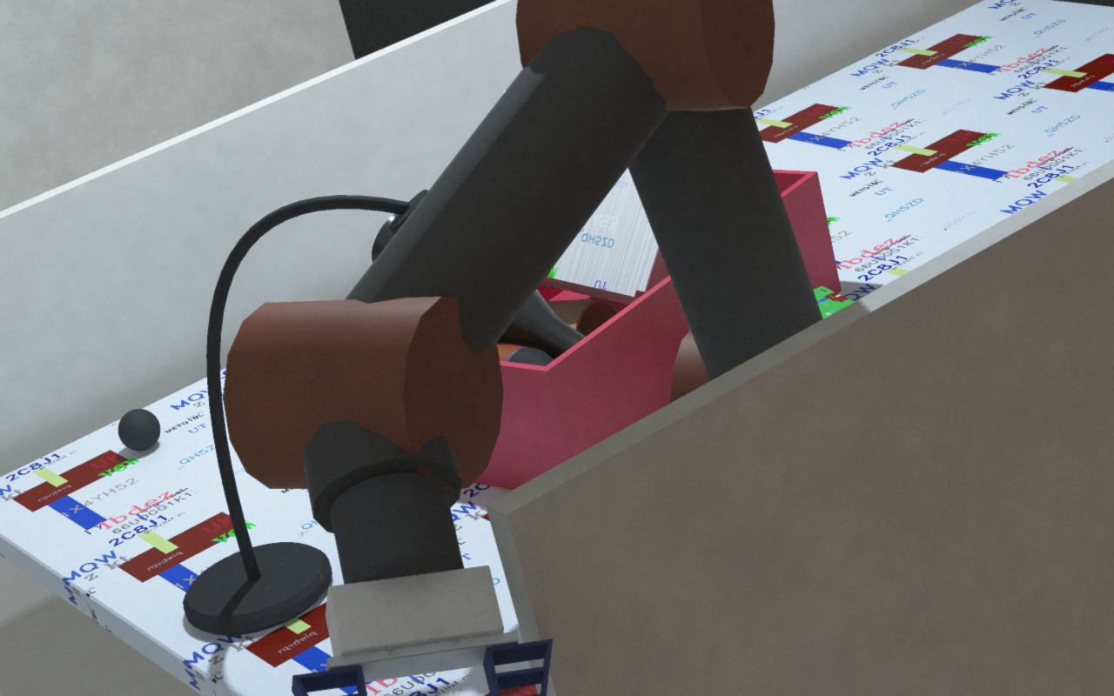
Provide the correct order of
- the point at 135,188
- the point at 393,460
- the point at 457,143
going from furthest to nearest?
the point at 457,143 → the point at 135,188 → the point at 393,460

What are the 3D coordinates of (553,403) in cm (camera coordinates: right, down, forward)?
(-0.3, 4.4, 187.4)

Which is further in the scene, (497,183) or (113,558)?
(113,558)

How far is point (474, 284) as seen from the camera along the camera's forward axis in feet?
4.256

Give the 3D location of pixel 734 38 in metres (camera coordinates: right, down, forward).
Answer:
(0.102, -0.178, 1.346)

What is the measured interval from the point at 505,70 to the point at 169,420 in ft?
1.810

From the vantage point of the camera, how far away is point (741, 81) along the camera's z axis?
1355 mm

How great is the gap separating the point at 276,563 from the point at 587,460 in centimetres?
69.2

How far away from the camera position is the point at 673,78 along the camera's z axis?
1.332m

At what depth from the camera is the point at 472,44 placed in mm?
2489

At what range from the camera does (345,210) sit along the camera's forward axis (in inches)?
96.06

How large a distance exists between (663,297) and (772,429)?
0.655m

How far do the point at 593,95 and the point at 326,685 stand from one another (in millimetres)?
365

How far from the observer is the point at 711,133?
4.542 ft

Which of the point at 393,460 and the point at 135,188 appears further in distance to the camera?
the point at 135,188

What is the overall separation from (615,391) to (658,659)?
0.641 metres

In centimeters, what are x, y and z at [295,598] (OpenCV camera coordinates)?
(-20.5, 19.7, 183.7)

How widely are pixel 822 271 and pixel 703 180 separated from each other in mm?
761

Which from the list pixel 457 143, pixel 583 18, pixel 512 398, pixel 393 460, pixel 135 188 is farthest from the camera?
pixel 457 143

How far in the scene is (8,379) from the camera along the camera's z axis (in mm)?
2258

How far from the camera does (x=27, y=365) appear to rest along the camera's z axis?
2.267 metres

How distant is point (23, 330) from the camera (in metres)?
2.257

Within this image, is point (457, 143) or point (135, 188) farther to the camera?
point (457, 143)
